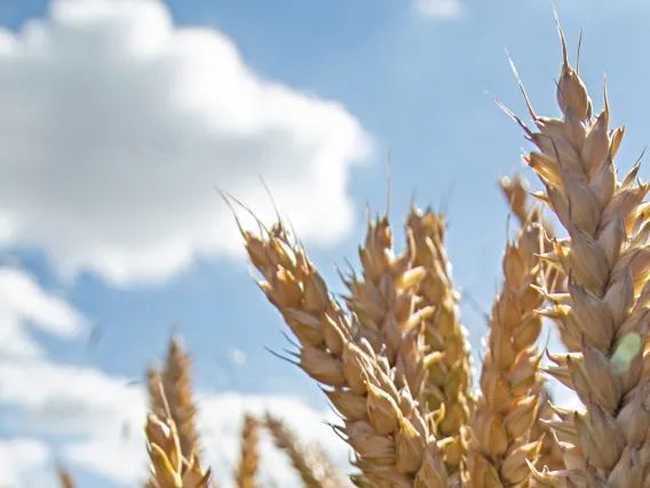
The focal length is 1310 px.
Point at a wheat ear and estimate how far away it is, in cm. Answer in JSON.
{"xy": [443, 336], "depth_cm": 34.9}
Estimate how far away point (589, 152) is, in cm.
25.4
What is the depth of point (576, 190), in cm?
24.9
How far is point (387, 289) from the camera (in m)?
0.308
